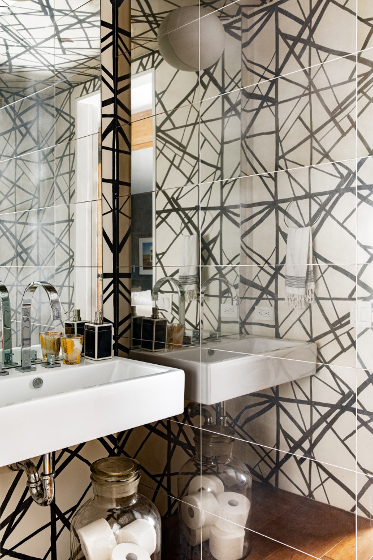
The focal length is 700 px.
Input: I'd like the distance from the camera to the black and chrome soap dispenser located at <98, 339>. I need it in m. Just the number.
Output: 2.26
Input: How far apart are the toilet paper roll located at <138, 535> and the glass jar lid located at <115, 477> in real space, point to point? I need it in m. Just the number.
Output: 0.18
Input: Can you estimate how far the black and chrome soap dispenser located at <98, 339> is from point <29, 151>? I need it in m. Just the number.
Output: 0.64
Input: Estimate depth: the exposed plumbing pipe located at <38, 481>. I need it in m. Just the number.
Output: 1.96
Input: How far back from the lens is the glass jar lid located at <115, 477>? I need it in m. Just the number.
Output: 2.01
Input: Point <293, 238> and point <98, 88>: which is further from the camera?
Output: point <98, 88>
Input: please estimate depth for the toilet paper roll located at <138, 535>
I need it in m. Just the number.
Output: 2.00
Input: I want to know how far point <29, 151> is from the camera. I need it in m. Just the number.
Output: 2.22
